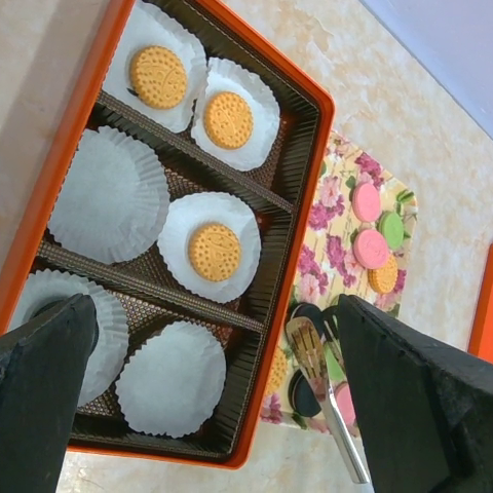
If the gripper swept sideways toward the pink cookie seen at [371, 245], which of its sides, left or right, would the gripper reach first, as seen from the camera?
left
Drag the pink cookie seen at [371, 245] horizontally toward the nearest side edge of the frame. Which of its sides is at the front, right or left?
right
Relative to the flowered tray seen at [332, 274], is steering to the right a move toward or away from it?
toward
